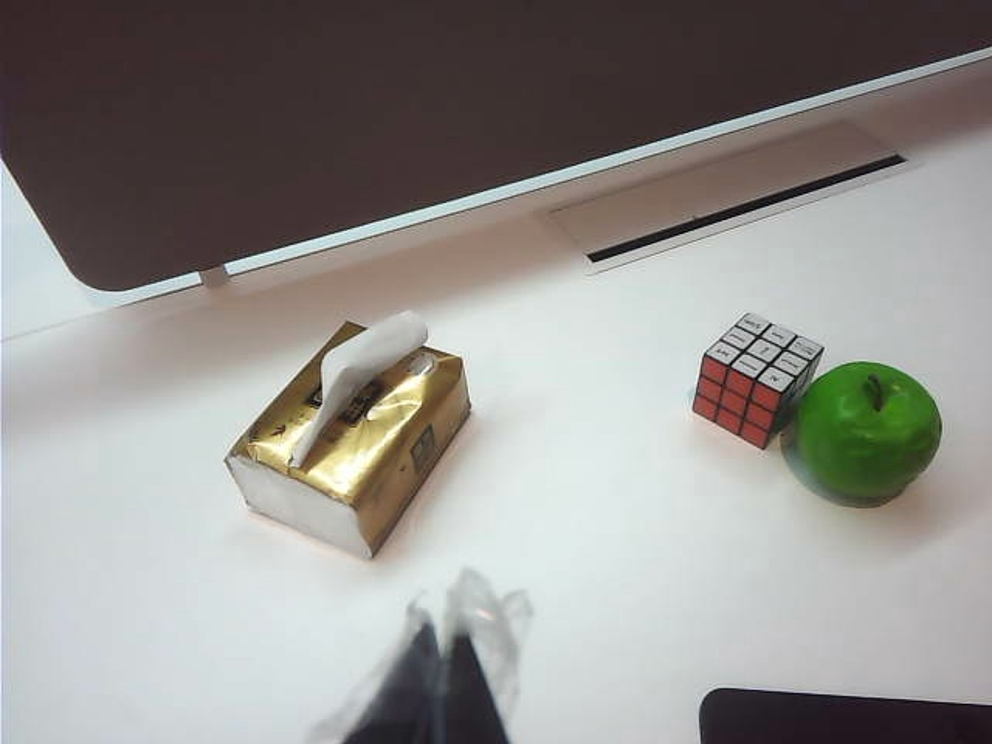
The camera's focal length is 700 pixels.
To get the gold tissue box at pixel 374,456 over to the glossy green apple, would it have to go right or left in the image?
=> right
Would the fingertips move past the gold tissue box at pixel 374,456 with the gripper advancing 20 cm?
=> No.
